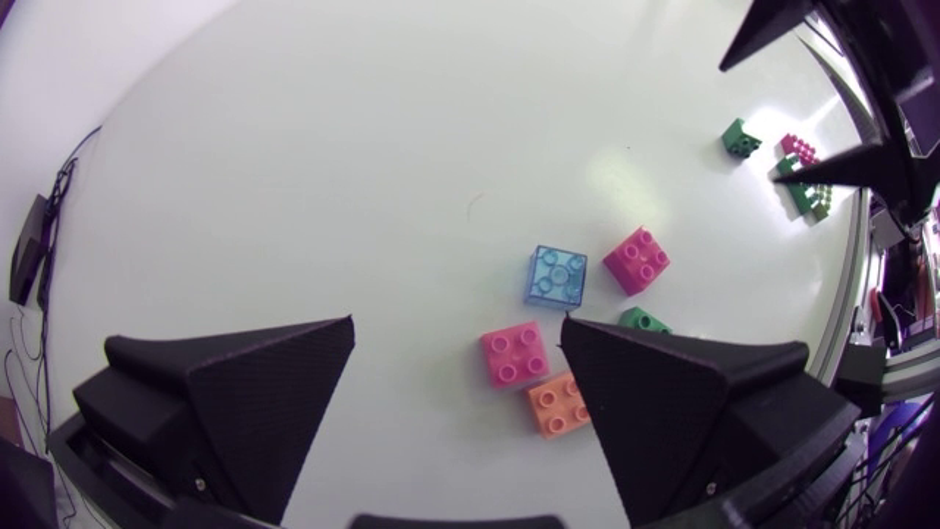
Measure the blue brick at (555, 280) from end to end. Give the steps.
True size ≈ 3.3 cm
Endpoints: (551, 307), (561, 250)
Size in pixels = √((561 - 551)² + (307 - 250)²) = 58 px
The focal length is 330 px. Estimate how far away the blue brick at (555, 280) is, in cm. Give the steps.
Distance from the camera = focal length · true size / size in pixels = 330 · 3.3 / 58 = 18.8 cm
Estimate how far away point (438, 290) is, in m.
0.201
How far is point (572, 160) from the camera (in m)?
0.229
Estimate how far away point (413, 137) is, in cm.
24.1
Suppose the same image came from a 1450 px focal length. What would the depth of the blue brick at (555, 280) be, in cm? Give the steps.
Distance from the camera = focal length · true size / size in pixels = 1450 · 3.3 / 58 = 82.5 cm
